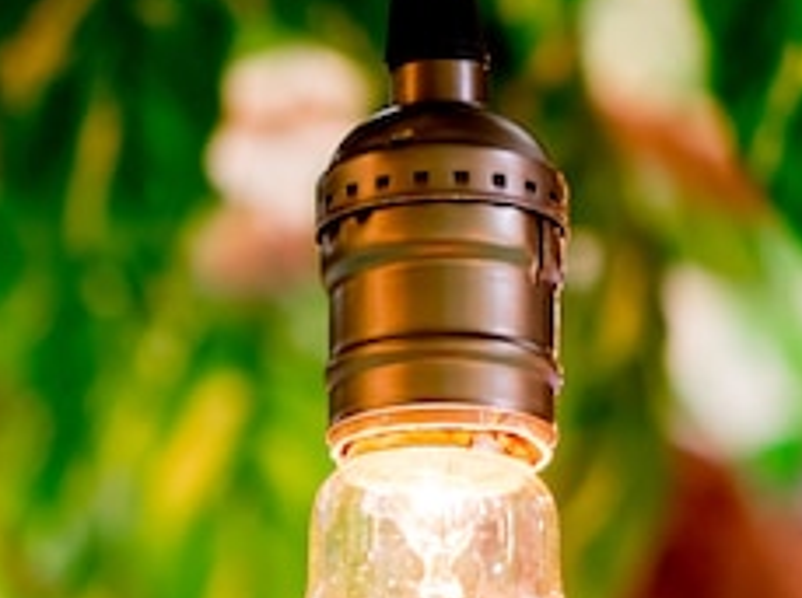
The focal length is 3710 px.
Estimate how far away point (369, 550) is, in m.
0.62
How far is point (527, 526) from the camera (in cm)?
62.0
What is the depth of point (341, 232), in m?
0.57
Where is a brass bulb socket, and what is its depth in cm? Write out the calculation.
Location: (443, 260)
Edge pixels: (439, 61), (443, 410)
Apparent span = sqrt((443 - 439)**2 + (410 - 61)**2) = 349 px
True span ~ 5.3 cm
Distance = focal length * true span / apparent span = 3710 * 5.3 / 349 = 56.3 cm
